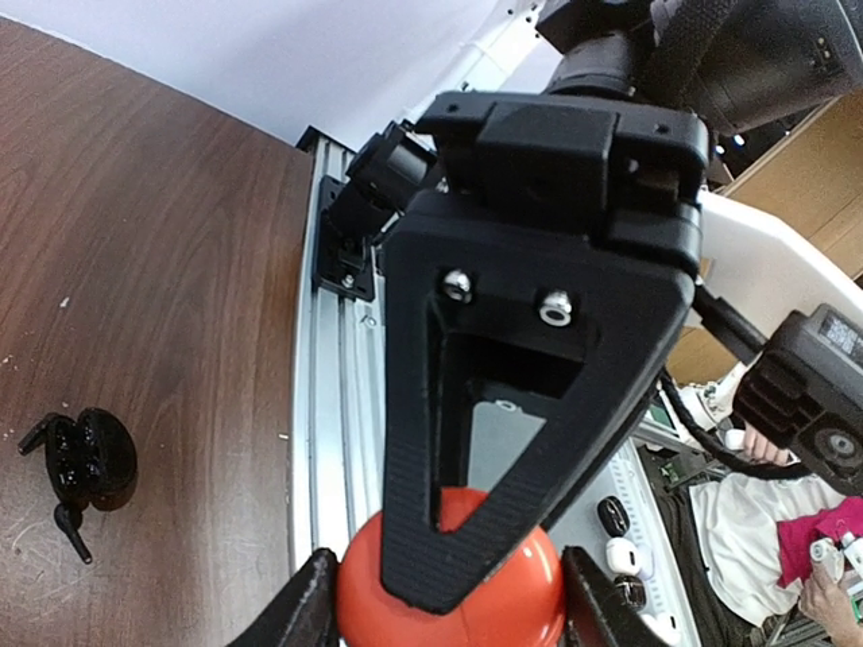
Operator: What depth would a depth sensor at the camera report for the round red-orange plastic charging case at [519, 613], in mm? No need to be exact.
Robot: Approximately 76 millimeters.
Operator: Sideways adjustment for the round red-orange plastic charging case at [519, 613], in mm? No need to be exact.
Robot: Right by 14 millimeters.
